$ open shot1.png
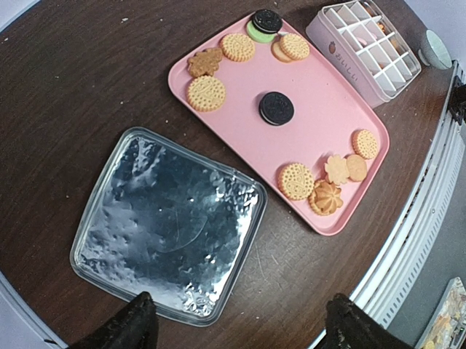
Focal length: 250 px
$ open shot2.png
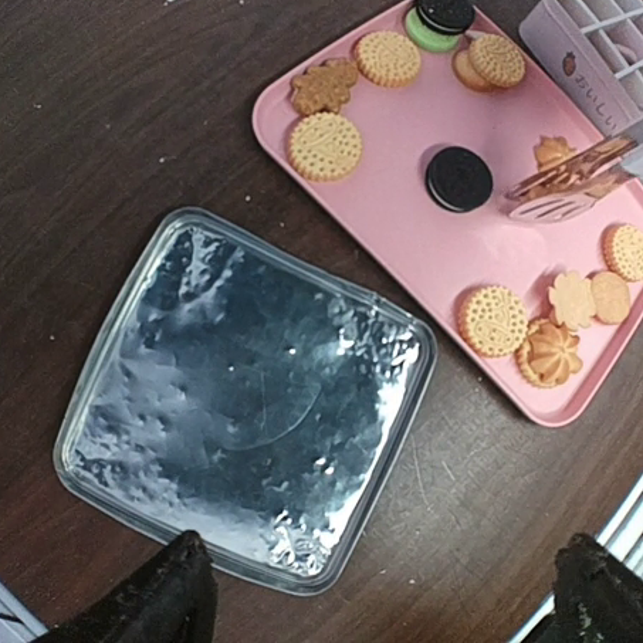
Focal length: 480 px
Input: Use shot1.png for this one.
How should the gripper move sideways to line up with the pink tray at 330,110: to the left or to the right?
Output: Right.
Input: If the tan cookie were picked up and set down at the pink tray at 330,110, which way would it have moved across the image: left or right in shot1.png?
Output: Right.
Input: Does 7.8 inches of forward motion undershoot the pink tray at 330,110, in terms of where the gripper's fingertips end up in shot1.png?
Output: Yes.
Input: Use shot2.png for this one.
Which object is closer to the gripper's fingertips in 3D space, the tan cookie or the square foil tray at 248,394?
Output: The square foil tray.
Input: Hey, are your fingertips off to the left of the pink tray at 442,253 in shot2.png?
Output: Yes.
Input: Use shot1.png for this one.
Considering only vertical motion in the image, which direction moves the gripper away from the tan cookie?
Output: Down.
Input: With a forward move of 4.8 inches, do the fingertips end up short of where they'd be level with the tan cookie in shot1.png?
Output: Yes.
